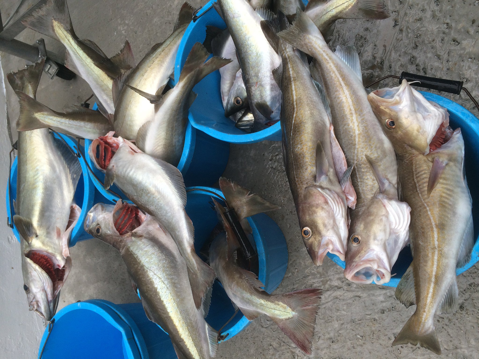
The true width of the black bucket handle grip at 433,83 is 2.2 centimetres.
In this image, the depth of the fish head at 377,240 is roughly 71.6 centimetres.
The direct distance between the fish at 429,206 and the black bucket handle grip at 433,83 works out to 23.3 centimetres.
